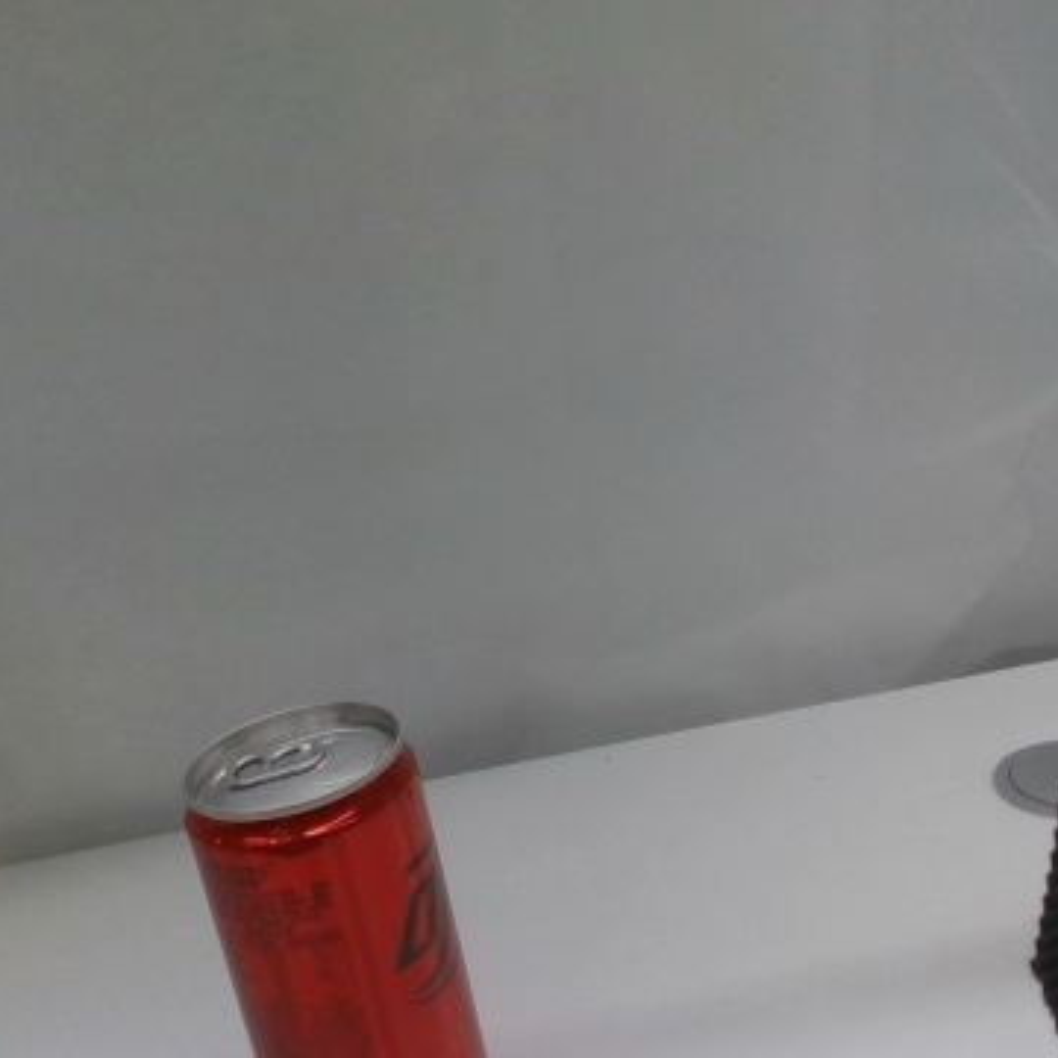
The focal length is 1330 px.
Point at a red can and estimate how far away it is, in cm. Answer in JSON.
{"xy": [310, 812], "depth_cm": 29.4}
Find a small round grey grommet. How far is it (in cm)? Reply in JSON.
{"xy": [1033, 774], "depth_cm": 52.1}
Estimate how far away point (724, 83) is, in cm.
55.5
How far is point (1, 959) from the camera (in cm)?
54.7
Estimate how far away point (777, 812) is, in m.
0.53
